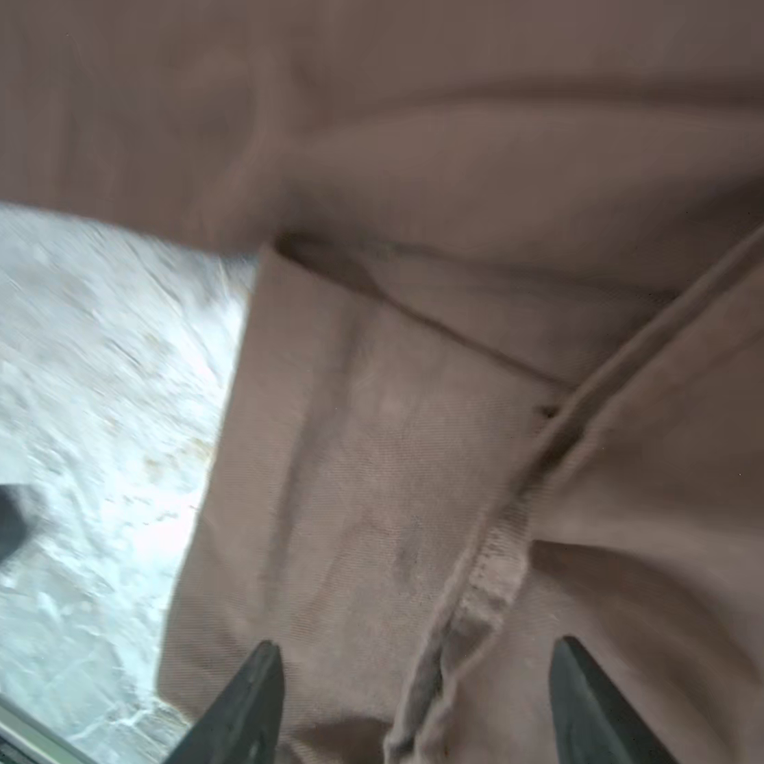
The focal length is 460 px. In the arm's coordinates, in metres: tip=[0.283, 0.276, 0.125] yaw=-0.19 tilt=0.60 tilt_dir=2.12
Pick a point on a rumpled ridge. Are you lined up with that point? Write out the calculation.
Rumpled ridge: at (482, 590)
Where the gripper would land if it went straight down: (476, 572)
Gap right in the picture ≈ 0.001 m
Gap up in the picture ≈ -0.005 m
Picture right, in the arm's axes = (cos(yaw), sin(yaw)) = (cos(-0.19), sin(-0.19)) = (0.982, -0.189)
Picture up, in the arm's axes = (-sin(yaw), cos(yaw)) = (0.189, 0.982)
Move = gap right × picture right + gap up × picture up = 0.001 × (0.982, -0.189) + (-0.005) × (0.189, 0.982) = (0.000, -0.005) m
New position = tip + move = (0.283, 0.276) + (0.000, -0.005) = (0.283, 0.271) m
Distance to move = √(0.000² + (-0.005)²) = 0.005 m
Lined up (within 0.02 m)? 0.005 < 0.02, so yes
